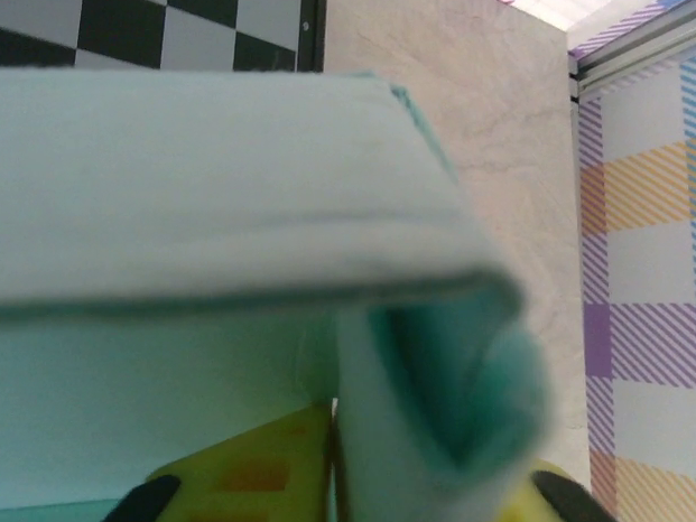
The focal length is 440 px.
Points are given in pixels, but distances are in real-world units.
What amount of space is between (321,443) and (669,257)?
539 millimetres

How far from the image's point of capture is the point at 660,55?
1.621 ft

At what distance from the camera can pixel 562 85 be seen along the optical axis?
49.6cm

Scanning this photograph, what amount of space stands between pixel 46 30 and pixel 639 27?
573 millimetres

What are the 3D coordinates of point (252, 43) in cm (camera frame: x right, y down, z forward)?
(-5.9, -13.4, 27.0)

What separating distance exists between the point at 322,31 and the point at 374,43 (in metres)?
0.09

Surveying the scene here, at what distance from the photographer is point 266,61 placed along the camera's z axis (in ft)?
0.90

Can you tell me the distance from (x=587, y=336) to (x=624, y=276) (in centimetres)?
8.6

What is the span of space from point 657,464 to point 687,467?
27 mm

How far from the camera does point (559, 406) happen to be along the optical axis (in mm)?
443

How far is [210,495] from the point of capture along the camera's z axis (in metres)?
0.06

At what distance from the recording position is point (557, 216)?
1.542 feet

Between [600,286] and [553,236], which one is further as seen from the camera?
[600,286]

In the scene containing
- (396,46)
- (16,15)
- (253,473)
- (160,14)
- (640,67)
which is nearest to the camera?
(253,473)

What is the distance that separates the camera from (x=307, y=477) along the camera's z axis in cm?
6.4

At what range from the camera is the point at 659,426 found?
46.9 centimetres

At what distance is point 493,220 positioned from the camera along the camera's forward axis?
421 mm

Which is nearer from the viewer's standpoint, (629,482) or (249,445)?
(249,445)

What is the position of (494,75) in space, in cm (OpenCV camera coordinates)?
(14.7, -18.6, 44.0)

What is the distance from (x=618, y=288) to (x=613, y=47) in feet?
0.94

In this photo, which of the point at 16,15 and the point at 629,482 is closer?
the point at 16,15

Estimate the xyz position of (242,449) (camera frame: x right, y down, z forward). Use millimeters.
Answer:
(-17, 31, 72)

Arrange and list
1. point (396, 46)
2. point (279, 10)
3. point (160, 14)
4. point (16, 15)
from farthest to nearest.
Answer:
point (396, 46) > point (279, 10) > point (160, 14) > point (16, 15)
